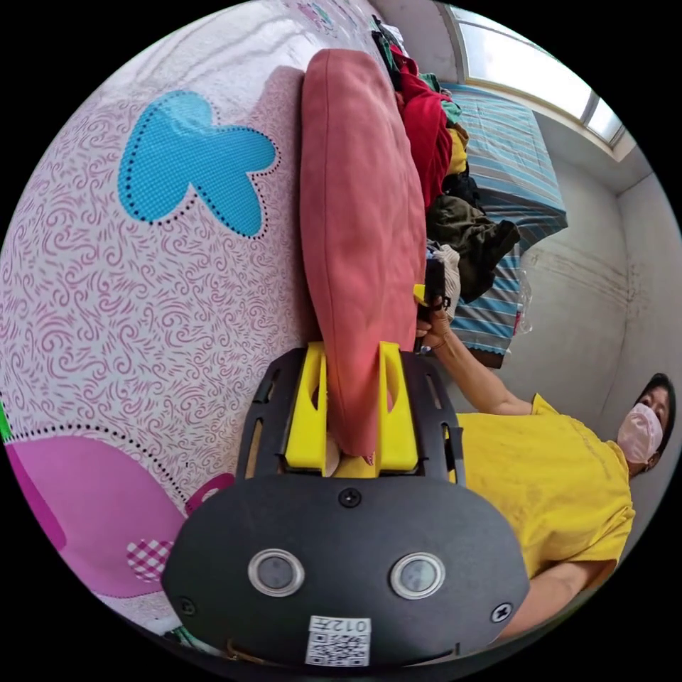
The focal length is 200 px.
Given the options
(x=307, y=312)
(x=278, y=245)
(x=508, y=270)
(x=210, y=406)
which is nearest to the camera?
(x=210, y=406)

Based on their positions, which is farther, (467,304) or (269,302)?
(467,304)

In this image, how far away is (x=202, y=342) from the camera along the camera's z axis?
0.08 m

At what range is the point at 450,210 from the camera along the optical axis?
0.62 m

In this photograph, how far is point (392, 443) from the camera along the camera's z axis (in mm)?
68

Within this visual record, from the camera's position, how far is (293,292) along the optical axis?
14.1 cm

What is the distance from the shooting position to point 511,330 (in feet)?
3.33

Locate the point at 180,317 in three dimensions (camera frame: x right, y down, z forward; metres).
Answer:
(-0.071, -0.013, 0.070)

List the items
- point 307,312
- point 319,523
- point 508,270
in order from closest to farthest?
1. point 319,523
2. point 307,312
3. point 508,270

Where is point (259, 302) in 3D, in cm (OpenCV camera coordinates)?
(-5.1, -2.7, 11.4)

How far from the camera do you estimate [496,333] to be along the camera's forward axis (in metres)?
1.06

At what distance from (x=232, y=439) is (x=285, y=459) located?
61mm

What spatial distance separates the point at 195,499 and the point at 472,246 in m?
1.15

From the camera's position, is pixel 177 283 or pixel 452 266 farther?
pixel 452 266

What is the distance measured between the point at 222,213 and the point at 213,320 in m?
0.05

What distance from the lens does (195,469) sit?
0.253 feet

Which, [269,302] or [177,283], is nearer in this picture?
[177,283]

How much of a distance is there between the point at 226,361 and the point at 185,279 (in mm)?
47

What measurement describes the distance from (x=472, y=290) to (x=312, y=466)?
1.22 m

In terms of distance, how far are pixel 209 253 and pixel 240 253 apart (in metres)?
0.02

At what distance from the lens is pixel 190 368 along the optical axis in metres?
0.08

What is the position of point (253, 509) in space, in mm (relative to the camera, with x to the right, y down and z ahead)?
(-26, 46, 42)

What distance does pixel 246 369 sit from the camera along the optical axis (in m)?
0.11
